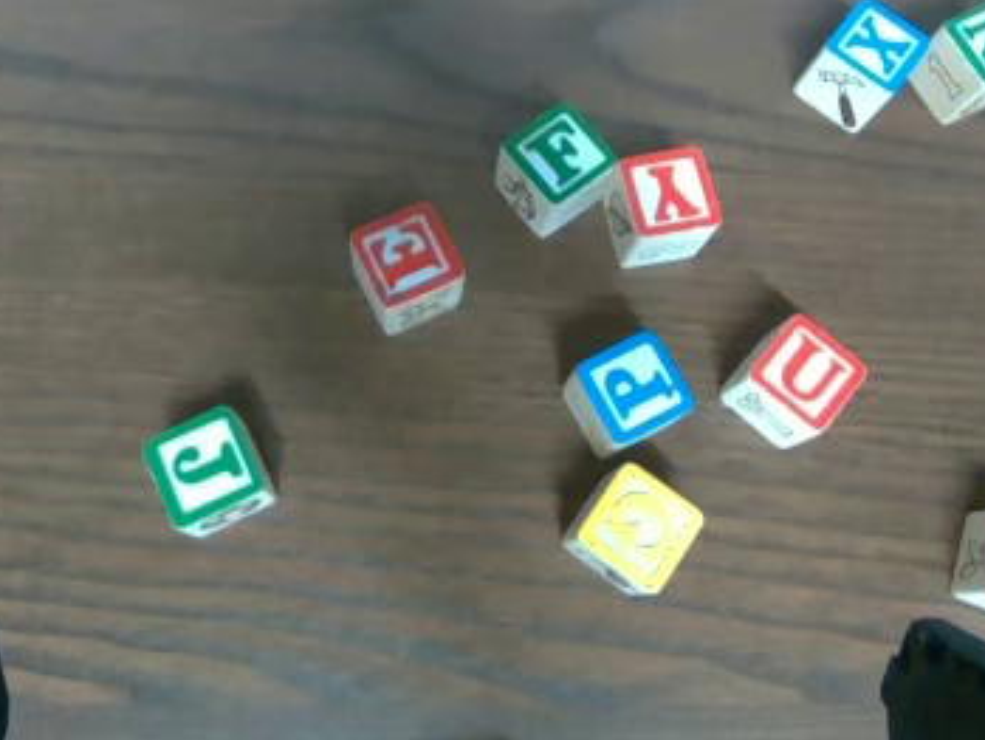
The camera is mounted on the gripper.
If I tell you to grab whichever is farther right in the image, which do you take, the yellow cube seen at (636, 529) or the green-edged cube seen at (201, 458)?
The yellow cube
If a cloth is pulled across the picture starting from the right edge, which gets covered first: the green-edged cube seen at (201, 458) or the yellow cube seen at (636, 529)?
The yellow cube
